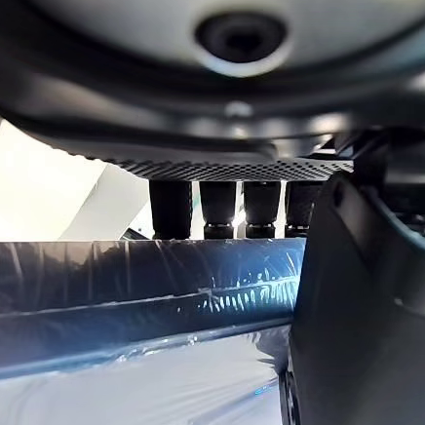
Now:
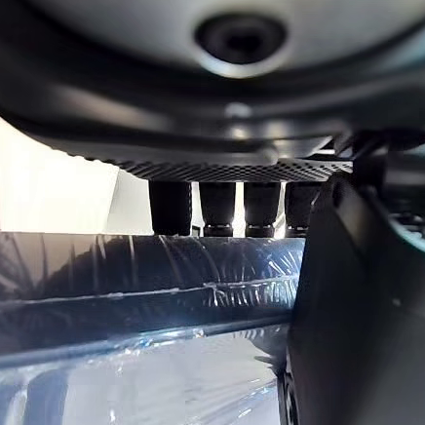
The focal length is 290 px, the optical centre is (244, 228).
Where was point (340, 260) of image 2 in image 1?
on the gripper
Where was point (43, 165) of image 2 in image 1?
hidden
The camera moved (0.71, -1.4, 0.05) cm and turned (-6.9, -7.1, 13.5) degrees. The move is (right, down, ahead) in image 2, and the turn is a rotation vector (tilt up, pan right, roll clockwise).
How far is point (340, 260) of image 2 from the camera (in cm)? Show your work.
In image 1: it moves with the camera, so can't triangulate
Depth ≈ 5.9 cm
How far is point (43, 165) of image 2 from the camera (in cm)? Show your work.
In image 1: hidden, so can't triangulate
Depth ≈ 15.3 cm
